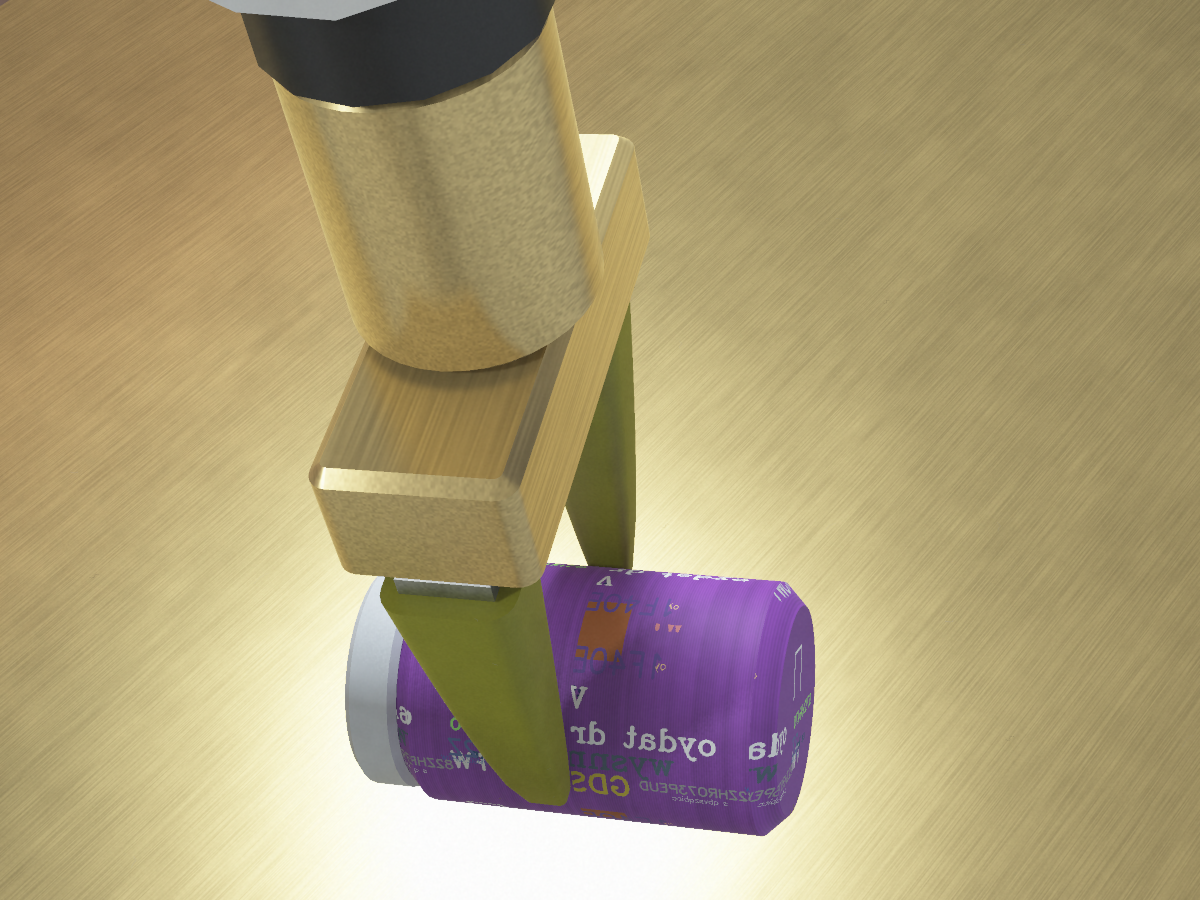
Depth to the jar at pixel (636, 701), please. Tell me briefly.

The jar at pixel (636, 701) lies at roughly 0.537 m from the camera.

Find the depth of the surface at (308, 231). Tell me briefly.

The z-distance from the camera to the surface at (308, 231) is 0.895 m.

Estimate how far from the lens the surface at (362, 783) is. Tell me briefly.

In camera coordinates, the surface at (362, 783) has a depth of 0.717 m.

